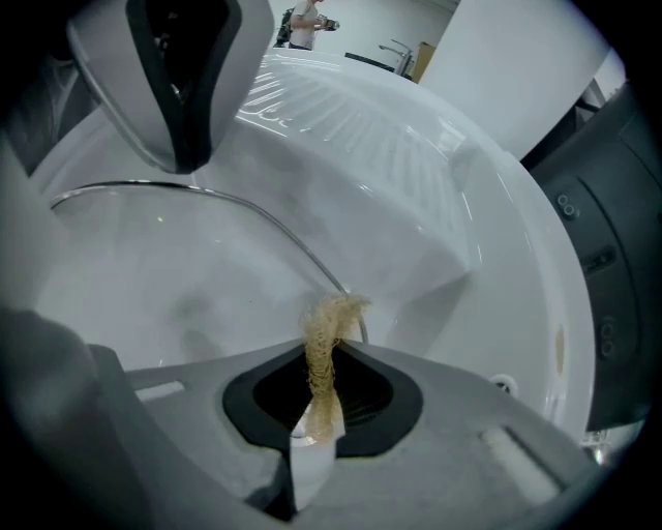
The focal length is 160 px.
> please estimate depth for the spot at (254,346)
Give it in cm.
Roughly 13.9 centimetres.
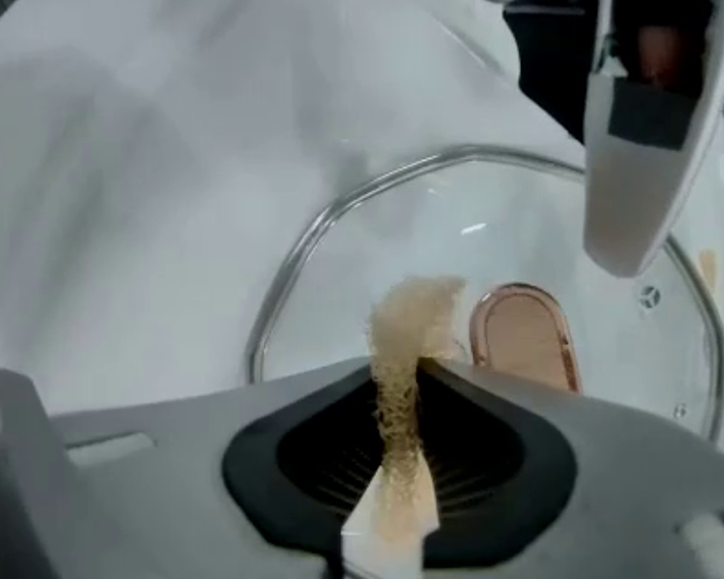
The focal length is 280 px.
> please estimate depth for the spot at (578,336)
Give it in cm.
Roughly 18.8 centimetres.
